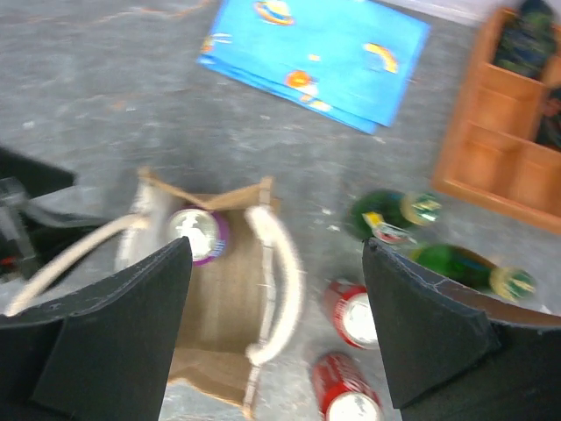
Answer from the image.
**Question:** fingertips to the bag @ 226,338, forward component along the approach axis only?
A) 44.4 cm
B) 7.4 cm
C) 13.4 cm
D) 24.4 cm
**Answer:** B) 7.4 cm

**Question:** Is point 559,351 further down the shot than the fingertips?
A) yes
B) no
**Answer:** A) yes

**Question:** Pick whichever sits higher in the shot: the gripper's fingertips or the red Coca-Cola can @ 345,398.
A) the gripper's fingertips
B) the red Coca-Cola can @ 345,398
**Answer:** A) the gripper's fingertips

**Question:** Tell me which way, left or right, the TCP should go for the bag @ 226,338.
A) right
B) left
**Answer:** B) left

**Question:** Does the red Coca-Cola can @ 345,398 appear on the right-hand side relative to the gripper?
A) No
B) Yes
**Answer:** B) Yes

